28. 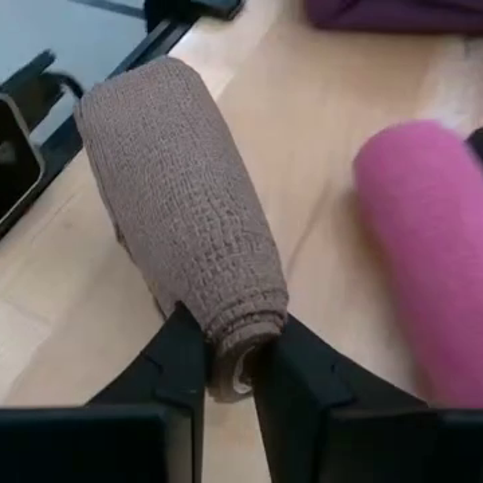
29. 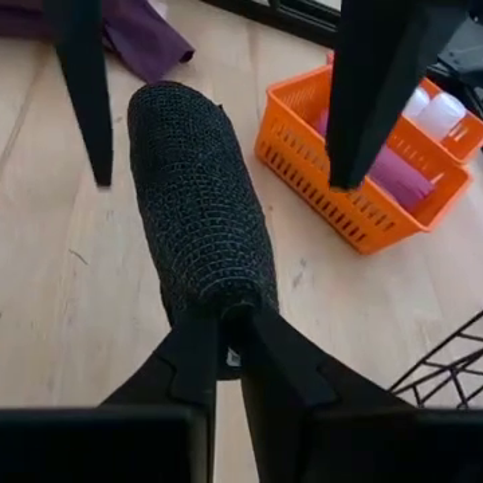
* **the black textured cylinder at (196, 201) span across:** 33 mm
